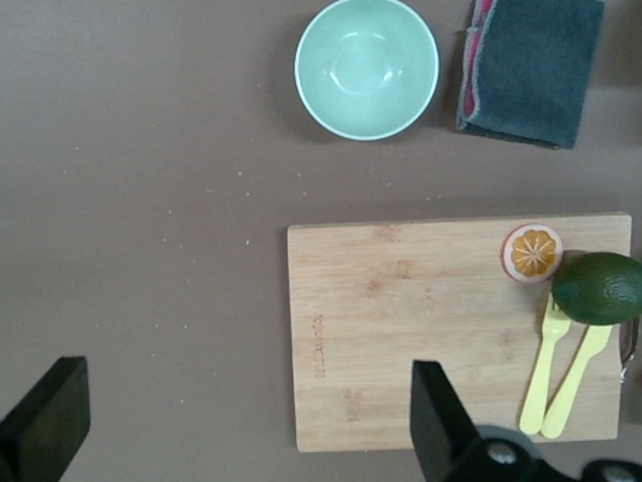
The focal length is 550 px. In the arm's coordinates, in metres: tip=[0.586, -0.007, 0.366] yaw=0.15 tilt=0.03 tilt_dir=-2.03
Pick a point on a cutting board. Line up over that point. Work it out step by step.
Cutting board: pixel (430, 326)
Going straight down, the gripper lands at: (281, 183)
Gap right in the image ≈ 0.142 m
Gap up in the image ≈ -0.142 m
Image right, in the arm's axes = (cos(yaw), sin(yaw)) = (cos(0.15), sin(0.15)) = (0.989, 0.149)
Image up, in the arm's axes = (-sin(yaw), cos(yaw)) = (-0.149, 0.989)
Move = gap right × image right + gap up × image up = 0.142 × (0.989, 0.149) + (-0.142) × (-0.149, 0.989) = (0.162, -0.119) m
Goal = tip + move = (0.586, -0.007) + (0.162, -0.119) = (0.748, -0.126) m
Length of the move = √(0.162² + (-0.119)²) = 0.201 m
Lined up before moving (within 0.02 m)? 0.201 ≥ 0.02, so no
